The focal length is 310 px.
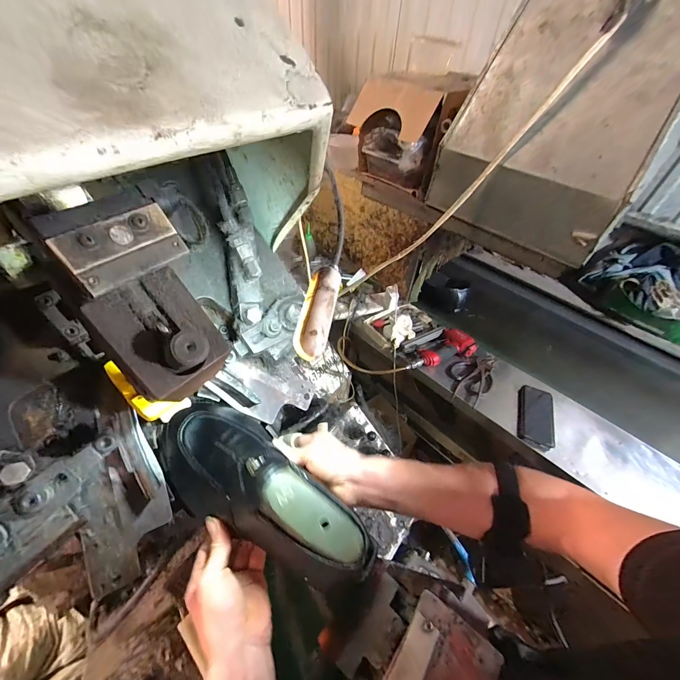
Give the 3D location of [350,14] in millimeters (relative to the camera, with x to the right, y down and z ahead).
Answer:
(49, -1466, 1387)

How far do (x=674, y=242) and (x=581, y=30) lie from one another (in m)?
0.84

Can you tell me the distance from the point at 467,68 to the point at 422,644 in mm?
1702

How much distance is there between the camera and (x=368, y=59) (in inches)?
57.24

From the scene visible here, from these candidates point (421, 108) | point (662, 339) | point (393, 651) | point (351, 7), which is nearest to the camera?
point (393, 651)

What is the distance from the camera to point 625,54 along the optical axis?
23.06 inches

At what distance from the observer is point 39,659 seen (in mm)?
930

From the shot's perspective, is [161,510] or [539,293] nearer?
[161,510]

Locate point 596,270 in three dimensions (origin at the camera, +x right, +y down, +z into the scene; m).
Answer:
(1.007, -0.274, 1.205)

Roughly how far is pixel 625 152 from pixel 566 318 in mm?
680

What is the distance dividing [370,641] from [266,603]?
13.1 centimetres

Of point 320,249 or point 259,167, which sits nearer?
point 259,167

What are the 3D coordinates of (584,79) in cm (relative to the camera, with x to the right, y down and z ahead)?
(48.8, -52.0, 61.4)

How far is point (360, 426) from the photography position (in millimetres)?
812

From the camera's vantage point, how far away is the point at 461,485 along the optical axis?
0.37 m

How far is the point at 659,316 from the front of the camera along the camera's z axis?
1053mm

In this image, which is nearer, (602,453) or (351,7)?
(602,453)

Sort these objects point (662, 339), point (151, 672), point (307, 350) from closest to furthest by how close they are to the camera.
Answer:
point (307, 350), point (151, 672), point (662, 339)

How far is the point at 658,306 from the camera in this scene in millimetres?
1051

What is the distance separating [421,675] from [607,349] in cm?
118.9

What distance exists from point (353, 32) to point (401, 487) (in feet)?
6.30

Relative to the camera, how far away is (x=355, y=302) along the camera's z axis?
106.4 cm

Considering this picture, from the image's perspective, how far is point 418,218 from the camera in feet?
3.11
